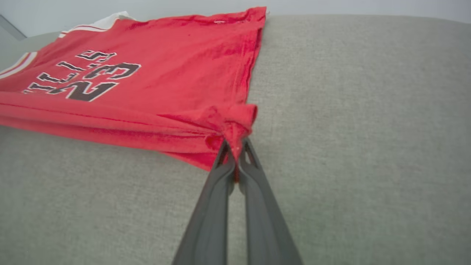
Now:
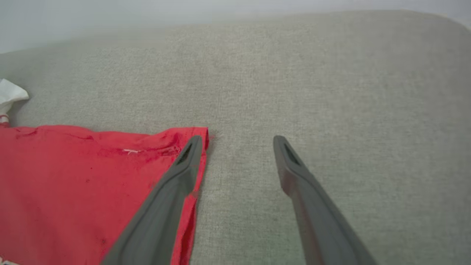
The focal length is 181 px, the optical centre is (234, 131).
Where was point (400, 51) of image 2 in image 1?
[432, 46]
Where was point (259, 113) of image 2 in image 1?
[306, 81]
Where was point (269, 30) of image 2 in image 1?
[311, 21]
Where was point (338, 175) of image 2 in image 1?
[382, 134]
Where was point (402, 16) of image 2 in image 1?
[431, 21]
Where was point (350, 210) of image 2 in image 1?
[394, 162]
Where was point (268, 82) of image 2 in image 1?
[313, 59]
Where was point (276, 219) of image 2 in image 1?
[324, 164]
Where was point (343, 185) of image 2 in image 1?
[387, 141]
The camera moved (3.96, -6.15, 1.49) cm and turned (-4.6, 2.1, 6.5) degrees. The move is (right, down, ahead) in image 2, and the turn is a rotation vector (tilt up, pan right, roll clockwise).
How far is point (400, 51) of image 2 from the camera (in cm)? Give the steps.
Same point in image 1: (432, 46)
Lens distortion: too large to triangulate
Depth ≈ 19.9 cm
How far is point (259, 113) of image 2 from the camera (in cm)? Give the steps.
Same point in image 1: (306, 81)
Lens distortion: small
Corrected for the turn = (306, 81) rotated by (4.6, -2.1, -6.5) degrees = (293, 58)
Disparity in y = 58 − 113 = -55 px
Pixels from centre = 58 − 131 = -73 px
Depth = (focal length × move down − pixels from centre × move ahead) / disparity = (181 × (-6.15) − (-73) × 1.49) / (-55) = (-1113.15 − (-108.77)) / (-55) = -1004.38 / (-55) = 18.3 cm
